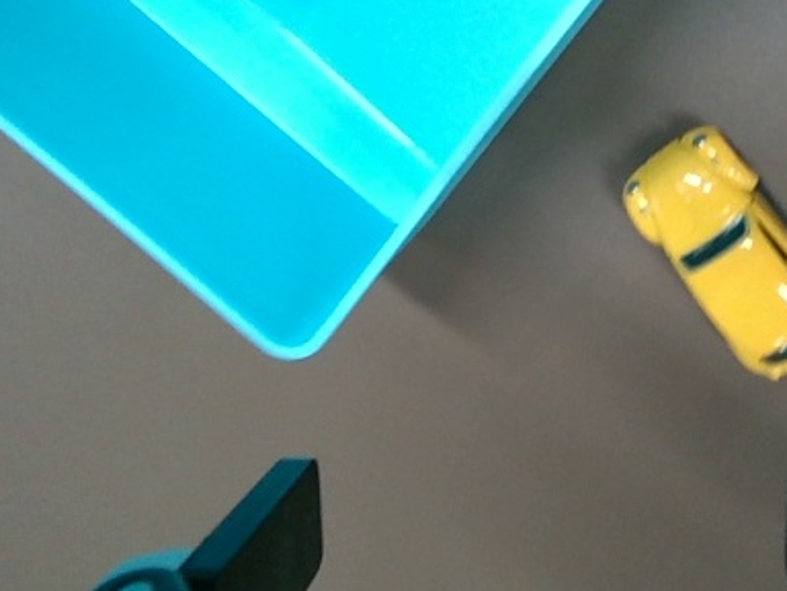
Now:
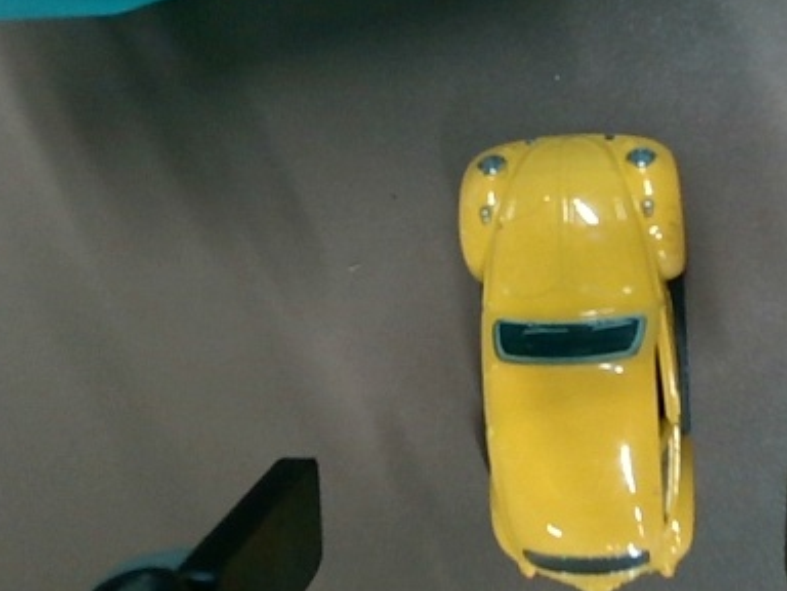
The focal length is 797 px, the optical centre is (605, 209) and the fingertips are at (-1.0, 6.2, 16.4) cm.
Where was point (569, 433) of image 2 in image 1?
[744, 289]
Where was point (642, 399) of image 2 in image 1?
[767, 253]
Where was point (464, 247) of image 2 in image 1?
[643, 233]
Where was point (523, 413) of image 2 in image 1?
[716, 292]
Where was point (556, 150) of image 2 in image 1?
[658, 161]
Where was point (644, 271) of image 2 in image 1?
[732, 193]
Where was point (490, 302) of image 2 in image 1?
[671, 251]
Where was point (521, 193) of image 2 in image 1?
[654, 191]
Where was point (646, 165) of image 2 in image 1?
[704, 142]
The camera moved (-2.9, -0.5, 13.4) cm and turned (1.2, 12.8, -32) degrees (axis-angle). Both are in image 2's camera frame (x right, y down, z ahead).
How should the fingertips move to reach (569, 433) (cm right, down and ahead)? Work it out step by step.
Match in image 1: (744, 289)
Lens distortion: small
Without the rotation = (744, 289) rotated by (-1.2, -12.8, 32) degrees = (506, 317)
Shift in y = 317 - 433 = -116 px
Pixels from centre = 317 - 209 = 108 px
Depth = (focal length · move down - pixels from centre · move ahead) / shift = (797 · (-0.5) - 108 · 13.4) / (-116) = (-398.5 - 1447.2) / (-116) = -1845.7 / (-116) = 15.9 cm
Right of the camera = (x - centre x) · depth / focal length = (569 - 605) · 15.9 / 797 = -0.7 cm
Down from the camera = (y - centre y) · depth / focal length = (433 - 209) · 15.9 / 797 = 4.5 cm
Offset = (right, down, depth) - fingertips = (-0.7, 4.5, 15.9) - (-1.0, 6.2, 16.4) = (0.3, -1.7, -0.5) cm
Between the fingers? maybe
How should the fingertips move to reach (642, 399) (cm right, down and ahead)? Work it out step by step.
Match in image 1: (767, 253)
Lens distortion: small
Without the rotation = (767, 253) rotated by (-1.2, -12.8, 32) degrees = (544, 298)
Shift in y = 298 - 399 = -101 px
Pixels from centre = 298 - 209 = 89 px
Depth = (focal length · move down - pixels from centre · move ahead) / shift = (797 · (-0.5) - 89 · 13.4) / (-101) = (-398.5 - 1192.6) / (-101) = -1591.1 / (-101) = 15.8 cm
Right of the camera = (x - centre x) · depth / focal length = (642 - 605) · 15.8 / 797 = 0.7 cm
Down from the camera = (y - centre y) · depth / focal length = (399 - 209) · 15.8 / 797 = 3.8 cm
Offset = (right, down, depth) - fingertips = (0.7, 3.8, 15.8) - (-1.0, 6.2, 16.4) = (1.7, -2.4, -0.6) cm
Between the fingers? no
